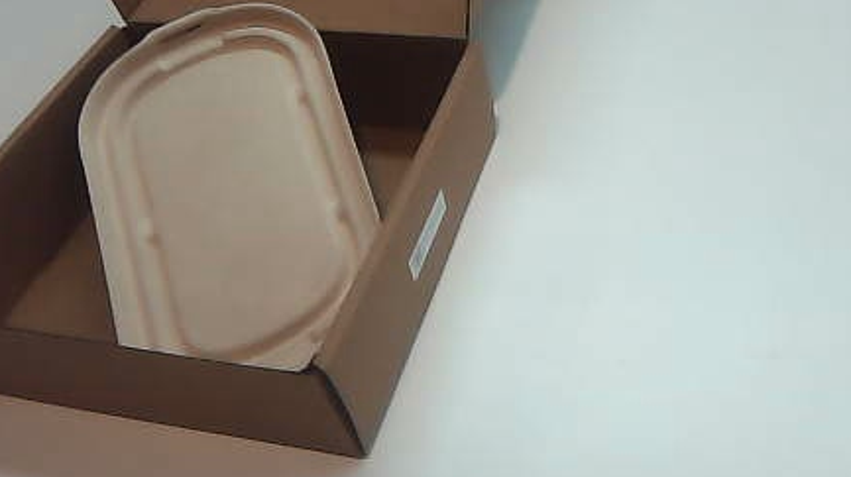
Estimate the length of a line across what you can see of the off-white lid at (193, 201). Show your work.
True span ≈ 12.5 cm
Endpoints: (95, 221), (361, 168)
Apparent span = sqrt((361 - 95)^2 + (221 - 168)^2) = 271 px
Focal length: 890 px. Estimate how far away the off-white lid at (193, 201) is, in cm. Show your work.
Depth = focal length * true span / apparent span = 890 * 12.5 / 271 = 41.1 cm
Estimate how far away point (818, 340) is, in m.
0.353
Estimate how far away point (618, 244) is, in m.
0.401
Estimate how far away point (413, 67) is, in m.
0.440
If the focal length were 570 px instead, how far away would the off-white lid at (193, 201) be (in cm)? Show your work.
Depth = focal length * true span / apparent span = 570 * 12.5 / 271 = 26.3 cm
